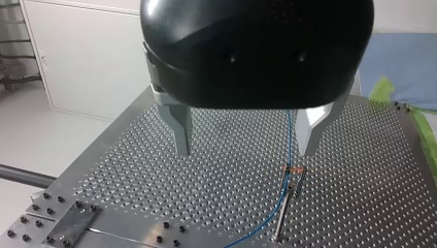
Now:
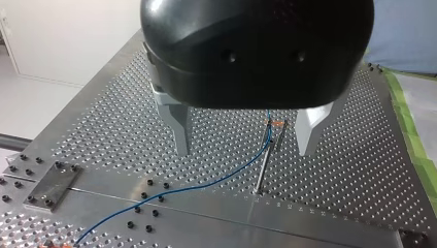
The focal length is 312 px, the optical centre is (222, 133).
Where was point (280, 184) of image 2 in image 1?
[301, 231]
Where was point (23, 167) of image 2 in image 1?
[44, 206]
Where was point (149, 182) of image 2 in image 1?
[166, 225]
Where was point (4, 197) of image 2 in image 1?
[24, 237]
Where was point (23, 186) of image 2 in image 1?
[43, 225]
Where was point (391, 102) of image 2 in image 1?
[420, 144]
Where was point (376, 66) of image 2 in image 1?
[403, 105]
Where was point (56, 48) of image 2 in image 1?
[88, 84]
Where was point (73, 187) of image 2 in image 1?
[91, 228]
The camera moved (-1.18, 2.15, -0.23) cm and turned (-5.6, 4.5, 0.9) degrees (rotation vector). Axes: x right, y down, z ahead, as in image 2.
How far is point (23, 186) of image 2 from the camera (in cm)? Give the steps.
Same point in image 1: (43, 225)
Lens distortion: small
Corrected for the turn = (43, 225) rotated by (5.6, -4.5, -0.9) degrees = (15, 199)
Disparity in y = 199 - 186 = 13 px
Pixels from centre = 199 - 133 = 66 px
Depth = (focal length · move down - pixels from centre · move ahead) / disparity = (312 · 2.15 - 66 · (-0.23)) / 13 = (670.8 - (-15.18)) / 13 = 685.98 / 13 = 52.8 cm
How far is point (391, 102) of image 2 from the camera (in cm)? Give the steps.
Same point in image 1: (420, 144)
Lens distortion: small
Corrected for the turn = (420, 144) rotated by (5.6, -4.5, -0.9) degrees = (387, 111)
Disparity in y = 111 - 102 = 9 px, too small to triangulate
Estimated depth ≈ 87.5 cm
